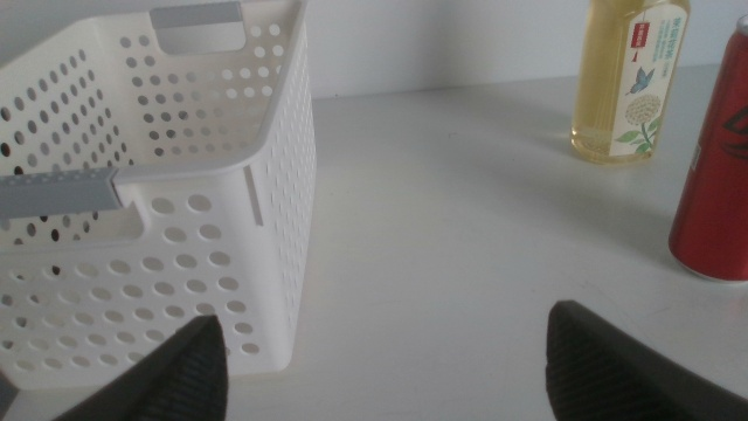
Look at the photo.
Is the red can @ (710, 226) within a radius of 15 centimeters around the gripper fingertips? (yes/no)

no

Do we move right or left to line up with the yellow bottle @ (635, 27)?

Confirmed: right.

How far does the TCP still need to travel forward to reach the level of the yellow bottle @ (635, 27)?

Roughly 29.8 centimeters.

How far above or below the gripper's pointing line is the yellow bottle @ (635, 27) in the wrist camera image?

You need 5.9 centimeters up.

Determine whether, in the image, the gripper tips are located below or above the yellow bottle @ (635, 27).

In the image, the gripper tips are below the yellow bottle @ (635, 27).

